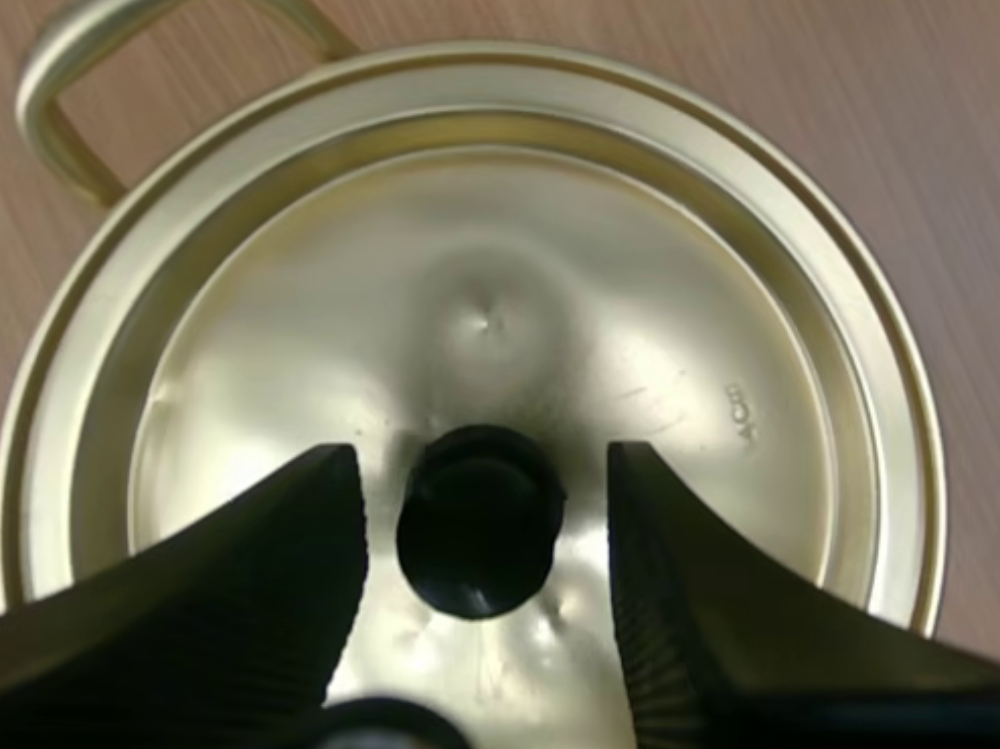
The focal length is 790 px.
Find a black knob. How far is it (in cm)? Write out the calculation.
Pixel: (478, 527)
Opposite edges: (404, 504), (555, 540)
Size in the image = sqrt((555 - 404)^2 + (540 - 504)^2) = 155 px
Physical size: about 2.5 cm
Depth = focal length * physical size / size in the image = 790 * 2.5 / 155 = 12.7 cm
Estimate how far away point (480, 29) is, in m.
0.27
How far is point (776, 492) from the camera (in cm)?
15.3
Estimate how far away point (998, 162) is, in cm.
25.6
